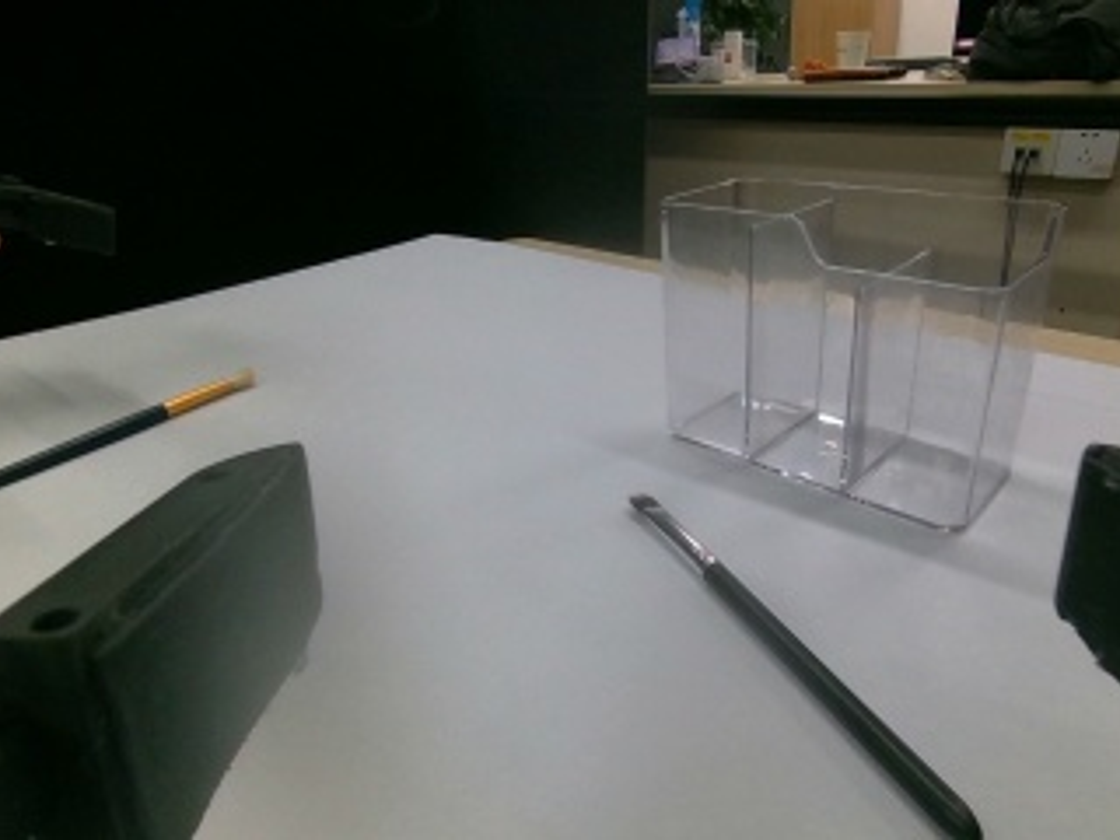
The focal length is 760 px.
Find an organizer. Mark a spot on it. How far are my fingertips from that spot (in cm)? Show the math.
Where the fingertips would meet: at (675, 463), depth ≈ 11.2 cm
Organizer: at (855, 292), depth ≈ 24.5 cm
Forward = object depth - fingertip depth = 24.5 - 11.2 = 13.3 cm
Right of the fingertips ≈ 6.9 cm
Down from the fingertips ≈ -4.7 cm
Straight-line distance = √(forward² + right² + down²) = √(13.3² + 6.9² + (-4.7)²) = 15.7 cm
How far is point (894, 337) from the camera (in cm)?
24.2
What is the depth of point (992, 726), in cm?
18.6
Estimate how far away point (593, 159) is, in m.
1.468
